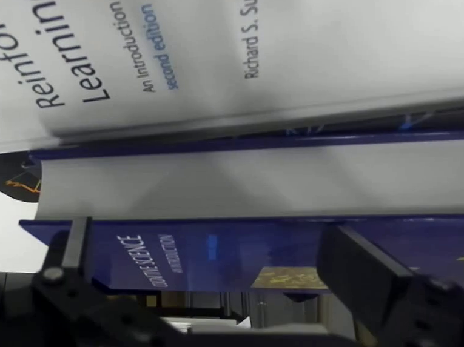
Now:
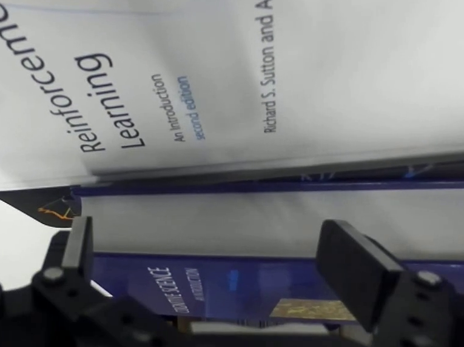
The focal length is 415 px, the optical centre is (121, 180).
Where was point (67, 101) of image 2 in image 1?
[13, 41]
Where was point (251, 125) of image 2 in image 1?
[230, 69]
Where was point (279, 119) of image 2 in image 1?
[262, 61]
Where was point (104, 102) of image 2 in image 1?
[56, 42]
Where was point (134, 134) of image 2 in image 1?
[96, 83]
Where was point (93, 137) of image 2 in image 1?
[49, 89]
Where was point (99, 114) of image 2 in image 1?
[53, 58]
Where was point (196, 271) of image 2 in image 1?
[171, 238]
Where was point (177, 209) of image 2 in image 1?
[148, 172]
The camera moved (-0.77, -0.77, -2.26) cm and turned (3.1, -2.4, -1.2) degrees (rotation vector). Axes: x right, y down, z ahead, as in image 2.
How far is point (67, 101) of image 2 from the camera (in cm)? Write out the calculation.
In image 1: (13, 41)
Lens distortion: small
With the camera's turn undone = (13, 41) rotated by (-3.1, 2.4, 1.2) degrees = (36, 65)
Disparity in y = 65 − 101 = -36 px
Pixels from centre = 65 − 180 = -115 px
Depth = (focal length × move down − pixels from centre × move ahead) / disparity = (415 × (-0.77) − (-115) × (-2.26)) / (-36) = (-319.55 − 259.9) / (-36) = -579.45 / (-36) = 16.1 cm
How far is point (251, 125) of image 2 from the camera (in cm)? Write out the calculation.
In image 1: (230, 69)
Lens distortion: small
With the camera's turn undone = (230, 69) rotated by (-3.1, 2.4, 1.2) degrees = (249, 94)
Disparity in y = 94 − 125 = -31 px
Pixels from centre = 94 − 180 = -86 px
Depth = (focal length × move down − pixels from centre × move ahead) / disparity = (415 × (-0.77) − (-86) × (-2.26)) / (-31) = (-319.55 − 194.36) / (-31) = -513.91 / (-31) = 16.6 cm
